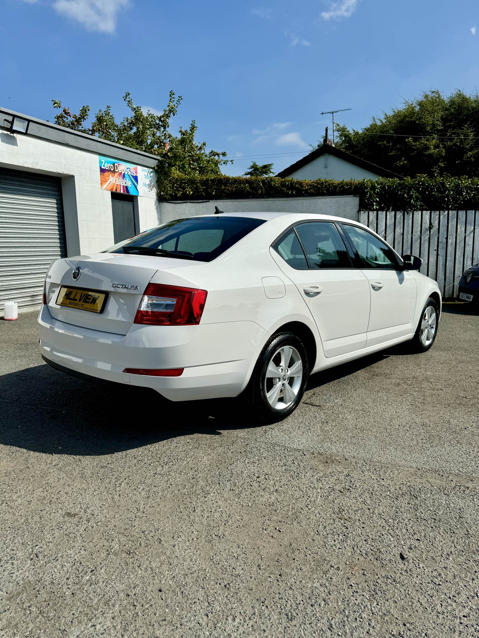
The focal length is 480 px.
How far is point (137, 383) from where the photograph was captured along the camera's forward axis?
9.74ft

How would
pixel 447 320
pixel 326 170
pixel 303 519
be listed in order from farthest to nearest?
pixel 326 170 → pixel 447 320 → pixel 303 519

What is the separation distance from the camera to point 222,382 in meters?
3.18

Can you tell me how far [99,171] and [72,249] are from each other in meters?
1.85

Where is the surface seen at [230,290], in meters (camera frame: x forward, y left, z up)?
(3.12, 0.06, 0.19)

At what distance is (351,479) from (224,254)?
1.67 metres

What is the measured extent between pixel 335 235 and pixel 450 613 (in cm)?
320

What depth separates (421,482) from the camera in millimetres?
2848

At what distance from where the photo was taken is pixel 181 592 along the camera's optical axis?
1.95 meters

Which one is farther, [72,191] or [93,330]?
[72,191]

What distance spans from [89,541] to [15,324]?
20.7 ft

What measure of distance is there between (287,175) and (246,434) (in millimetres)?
26236

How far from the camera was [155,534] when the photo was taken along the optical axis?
2326 mm

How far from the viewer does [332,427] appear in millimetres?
3670

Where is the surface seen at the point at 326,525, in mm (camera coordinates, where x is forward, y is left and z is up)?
(2418, -442, -1047)

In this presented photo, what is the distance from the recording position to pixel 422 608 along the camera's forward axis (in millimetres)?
1880

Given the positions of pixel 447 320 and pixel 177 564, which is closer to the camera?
pixel 177 564

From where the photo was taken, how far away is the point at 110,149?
10773 mm

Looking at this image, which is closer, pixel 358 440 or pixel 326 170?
pixel 358 440

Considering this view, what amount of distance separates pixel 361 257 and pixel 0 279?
272 inches

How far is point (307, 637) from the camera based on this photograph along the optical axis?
1.74 m

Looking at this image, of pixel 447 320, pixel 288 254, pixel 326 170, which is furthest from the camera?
pixel 326 170

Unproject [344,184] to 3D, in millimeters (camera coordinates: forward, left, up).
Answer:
(11703, -2574, 3315)
